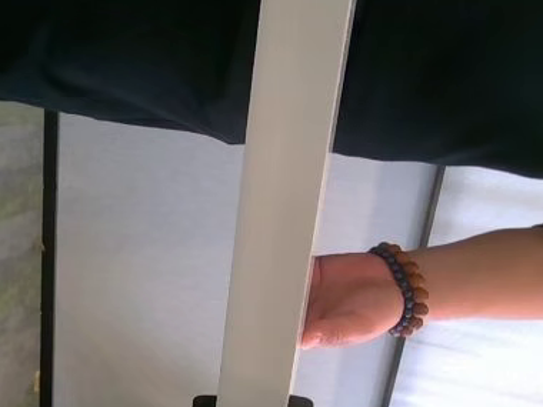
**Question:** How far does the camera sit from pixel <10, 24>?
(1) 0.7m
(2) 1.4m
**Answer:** (1)

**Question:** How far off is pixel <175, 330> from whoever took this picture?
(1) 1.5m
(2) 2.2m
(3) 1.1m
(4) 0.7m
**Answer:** (1)

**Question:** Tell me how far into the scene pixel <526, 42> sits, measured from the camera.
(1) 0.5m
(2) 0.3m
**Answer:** (1)

